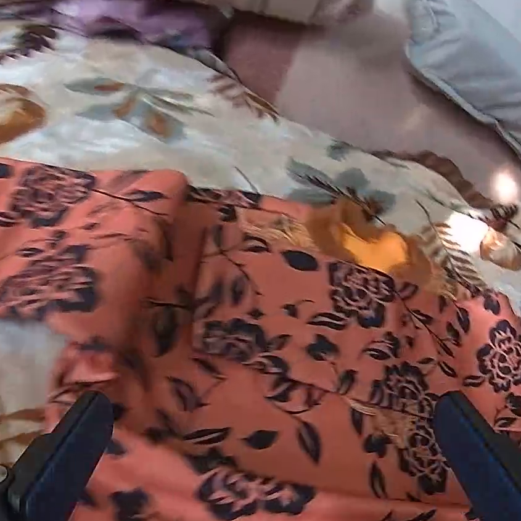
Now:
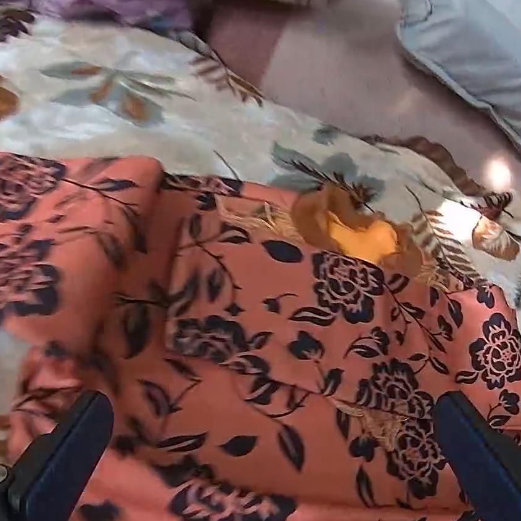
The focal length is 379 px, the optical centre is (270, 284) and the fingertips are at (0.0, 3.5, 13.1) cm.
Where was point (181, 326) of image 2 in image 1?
[208, 328]
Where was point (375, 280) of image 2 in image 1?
[387, 288]
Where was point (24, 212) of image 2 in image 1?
[57, 219]
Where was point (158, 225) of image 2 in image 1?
[184, 234]
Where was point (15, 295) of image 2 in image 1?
[57, 293]
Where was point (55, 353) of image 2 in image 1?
[95, 348]
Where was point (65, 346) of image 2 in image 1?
[106, 341]
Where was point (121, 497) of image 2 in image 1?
[151, 485]
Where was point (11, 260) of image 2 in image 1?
[48, 263]
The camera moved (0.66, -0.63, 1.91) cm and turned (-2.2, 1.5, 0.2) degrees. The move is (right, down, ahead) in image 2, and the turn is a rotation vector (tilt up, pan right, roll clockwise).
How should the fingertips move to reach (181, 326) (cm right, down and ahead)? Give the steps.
Same point in image 1: (208, 328)
Lens distortion: small
Corrected for the turn = (208, 328) rotated by (2.2, -1.5, -0.2) degrees = (198, 314)
Parallax in x = 198 - 181 = 17 px
Pixels from centre = 198 - 270 = -72 px
Depth = (focal length * move right - pixels from centre * move ahead) / parallax = (379 * 0.66 - (-72) * 1.91) / 17 = (250.14 - (-137.52)) / 17 = 387.66 / 17 = 22.8 cm
Right of the camera ~ -5.5 cm
Down from the camera ~ 2.6 cm
From the fingertips = (right, down, depth) - fingertips = (-5.5, 2.6, 22.8) - (0.0, 3.5, 13.1) = (-5.5, -0.9, 9.7) cm
Between the fingers? no
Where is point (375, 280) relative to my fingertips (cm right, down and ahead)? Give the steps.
Same point in image 1: (387, 288)
Lens distortion: small
Corrected for the turn = (387, 288) rotated by (2.2, -1.5, -0.2) degrees = (376, 273)
Parallax in y = 273 - 280 = -7 px, too small to triangulate
Estimated depth ~ 31.9 cm
Right of the camera ~ 9.1 cm
Down from the camera ~ -0.4 cm
From the fingertips = (right, down, depth) - fingertips = (9.1, -0.4, 31.9) - (0.0, 3.5, 13.1) = (9.1, -3.9, 18.8) cm
Between the fingers? no
